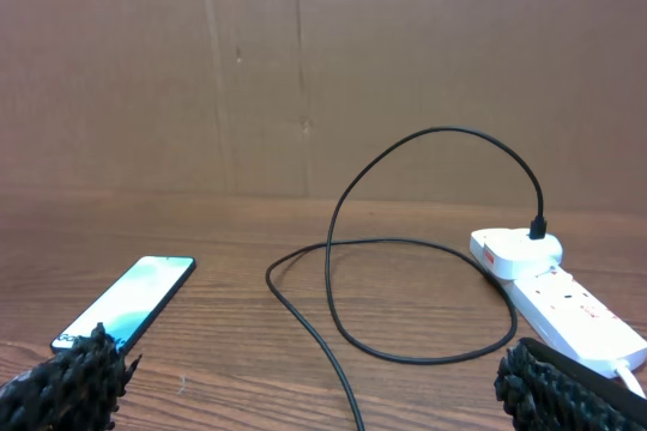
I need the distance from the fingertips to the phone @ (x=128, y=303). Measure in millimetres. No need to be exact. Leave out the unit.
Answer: 373
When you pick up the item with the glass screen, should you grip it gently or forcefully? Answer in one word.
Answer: Gently
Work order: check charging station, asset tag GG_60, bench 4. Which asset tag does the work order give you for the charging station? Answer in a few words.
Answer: Asset tag GG_60
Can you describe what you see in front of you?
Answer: I see a wooden surface with a phone lying on the left and a white power strip on the right. A white adapter is plugged into the strip, and a long black cable loops from it across the middle. Behind them is a plain brown panel, and my dark, textured gripper fingers show at the bottom corners.
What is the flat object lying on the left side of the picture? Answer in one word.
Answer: Phone
